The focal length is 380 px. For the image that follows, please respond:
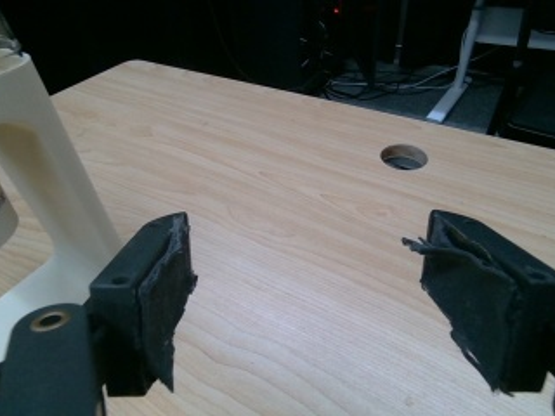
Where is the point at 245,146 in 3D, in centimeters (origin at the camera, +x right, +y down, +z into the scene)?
(-3.8, -7.3, 44.8)

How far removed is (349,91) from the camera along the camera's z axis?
192.7 cm

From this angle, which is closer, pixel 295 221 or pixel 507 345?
pixel 507 345

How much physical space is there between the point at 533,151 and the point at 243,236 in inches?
12.61

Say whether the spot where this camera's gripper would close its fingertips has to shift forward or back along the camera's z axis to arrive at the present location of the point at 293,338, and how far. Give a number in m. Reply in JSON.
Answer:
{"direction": "forward", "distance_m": 0.148}

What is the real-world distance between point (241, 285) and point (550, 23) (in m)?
0.874

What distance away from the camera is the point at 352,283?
0.291 metres

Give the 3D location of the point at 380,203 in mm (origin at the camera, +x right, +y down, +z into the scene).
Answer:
(97, -4, 357)

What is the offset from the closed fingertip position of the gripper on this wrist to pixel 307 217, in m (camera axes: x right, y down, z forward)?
(0.020, 0.000, 0.237)

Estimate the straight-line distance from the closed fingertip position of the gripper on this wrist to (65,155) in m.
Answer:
0.152

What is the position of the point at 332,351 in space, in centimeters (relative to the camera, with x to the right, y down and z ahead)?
(3.7, 9.6, 25.2)

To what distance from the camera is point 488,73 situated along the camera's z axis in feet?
6.000

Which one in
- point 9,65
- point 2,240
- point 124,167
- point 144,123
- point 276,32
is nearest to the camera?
point 9,65

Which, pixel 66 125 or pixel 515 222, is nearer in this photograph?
pixel 515 222

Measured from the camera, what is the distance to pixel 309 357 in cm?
25.0

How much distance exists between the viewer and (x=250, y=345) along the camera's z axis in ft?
0.849

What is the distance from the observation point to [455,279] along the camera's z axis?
0.087 metres

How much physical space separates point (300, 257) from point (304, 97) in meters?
0.293

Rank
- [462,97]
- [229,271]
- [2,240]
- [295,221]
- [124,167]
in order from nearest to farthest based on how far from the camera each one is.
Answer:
[2,240] → [229,271] → [295,221] → [124,167] → [462,97]

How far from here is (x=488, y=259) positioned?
78mm

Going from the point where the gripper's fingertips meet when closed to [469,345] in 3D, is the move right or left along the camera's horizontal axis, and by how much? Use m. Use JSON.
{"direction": "right", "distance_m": 0.034}

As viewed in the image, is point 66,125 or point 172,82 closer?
point 66,125

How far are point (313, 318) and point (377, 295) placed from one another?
2.05 inches

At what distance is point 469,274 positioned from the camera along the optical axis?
81 millimetres

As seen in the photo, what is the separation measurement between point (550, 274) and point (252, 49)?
5.909 ft

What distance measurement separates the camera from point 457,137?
0.431 metres
